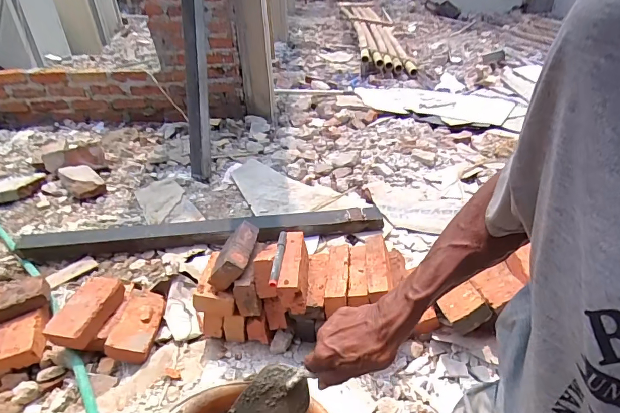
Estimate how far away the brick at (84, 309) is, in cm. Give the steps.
Edges: (116, 279), (57, 345)
Real span ≈ 18.3 cm
Apparent span = √((116 − 57)² + (345 − 279)²) = 89 px
Focal length ≈ 400 px
Distance = focal length × real span ÷ apparent span = 400 × 18.3 ÷ 89 = 82.2 cm
